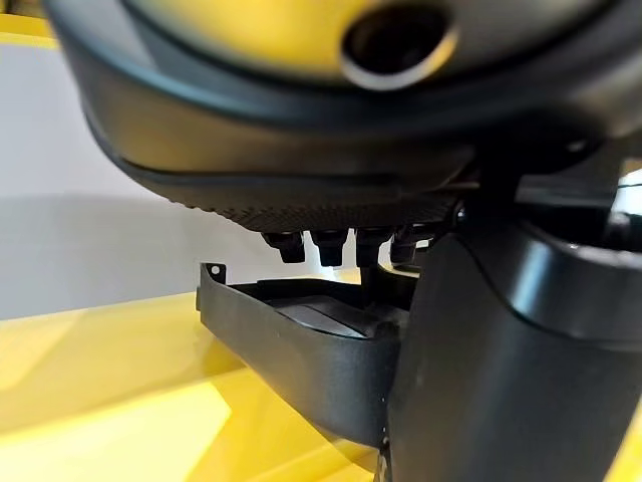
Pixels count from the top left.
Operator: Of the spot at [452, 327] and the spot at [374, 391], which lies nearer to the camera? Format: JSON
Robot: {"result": "spot at [452, 327]"}
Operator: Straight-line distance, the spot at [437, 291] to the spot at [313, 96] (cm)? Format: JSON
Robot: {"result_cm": 4.8}
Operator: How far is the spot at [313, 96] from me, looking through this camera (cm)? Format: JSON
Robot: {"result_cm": 5.1}
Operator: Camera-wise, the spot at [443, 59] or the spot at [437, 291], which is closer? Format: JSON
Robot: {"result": "spot at [443, 59]"}
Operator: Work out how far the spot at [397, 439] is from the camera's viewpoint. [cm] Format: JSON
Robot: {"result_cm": 8.2}
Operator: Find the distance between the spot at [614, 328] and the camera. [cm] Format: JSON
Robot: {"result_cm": 5.2}
